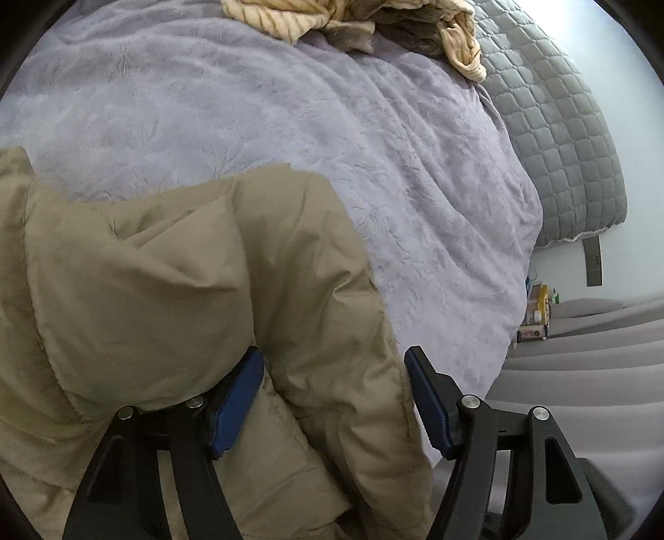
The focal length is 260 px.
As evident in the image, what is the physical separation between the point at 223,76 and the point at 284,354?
0.28 metres

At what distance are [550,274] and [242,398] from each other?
1449mm

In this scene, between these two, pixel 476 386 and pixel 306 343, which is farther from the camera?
pixel 476 386

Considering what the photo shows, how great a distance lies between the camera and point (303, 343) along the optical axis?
0.11m

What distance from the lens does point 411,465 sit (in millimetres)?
88

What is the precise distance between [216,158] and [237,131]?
0.04 meters

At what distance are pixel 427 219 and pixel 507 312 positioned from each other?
0.936ft

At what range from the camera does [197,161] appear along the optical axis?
0.20 metres

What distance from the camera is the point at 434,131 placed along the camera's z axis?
395 millimetres

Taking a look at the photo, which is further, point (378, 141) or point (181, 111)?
point (378, 141)

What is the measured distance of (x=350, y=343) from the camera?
10.4 centimetres

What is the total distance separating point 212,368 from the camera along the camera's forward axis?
7.9cm

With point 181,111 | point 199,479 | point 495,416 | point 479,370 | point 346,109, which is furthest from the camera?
point 479,370

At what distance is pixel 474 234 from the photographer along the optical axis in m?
0.41

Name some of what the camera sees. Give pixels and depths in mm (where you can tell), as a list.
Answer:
- jacket (174, 283)
- grey quilted headboard (572, 137)
- low stand (537, 307): 888 mm
- cream striped garment (344, 16)

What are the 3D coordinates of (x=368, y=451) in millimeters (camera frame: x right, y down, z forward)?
(15, 71, 90)

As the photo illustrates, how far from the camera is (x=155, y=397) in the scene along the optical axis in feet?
0.20

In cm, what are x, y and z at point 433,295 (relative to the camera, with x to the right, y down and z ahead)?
(14.3, 2.0, 34.6)
